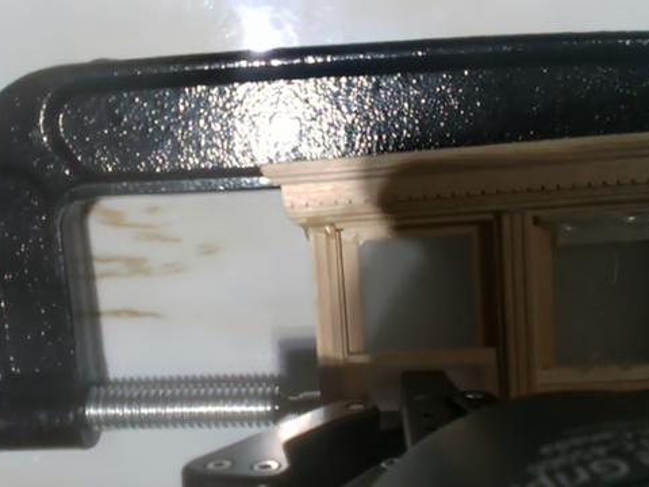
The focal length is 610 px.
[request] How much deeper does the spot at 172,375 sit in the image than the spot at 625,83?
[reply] 33 mm
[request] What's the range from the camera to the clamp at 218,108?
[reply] 207 mm
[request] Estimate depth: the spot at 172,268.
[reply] 229 mm
